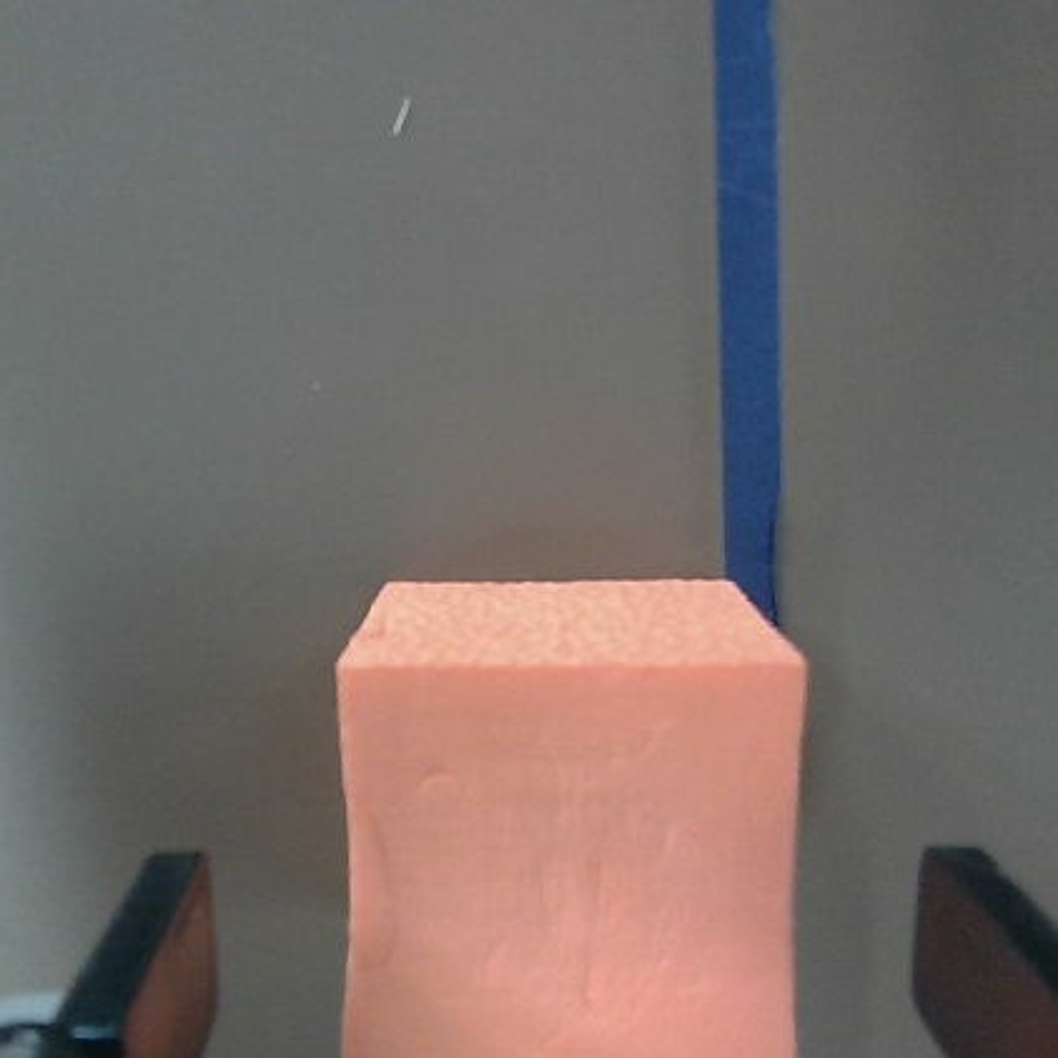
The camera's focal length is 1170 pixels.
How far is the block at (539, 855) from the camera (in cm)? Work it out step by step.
True span: about 5.5 cm
Edges: (348, 857), (792, 853)
Apparent span = sqrt((792 - 348)^2 + (857 - 853)^2) = 444 px
Distance = focal length * true span / apparent span = 1170 * 5.5 / 444 = 14.5 cm
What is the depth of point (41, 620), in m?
0.206
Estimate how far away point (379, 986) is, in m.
0.151
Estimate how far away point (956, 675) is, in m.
0.204
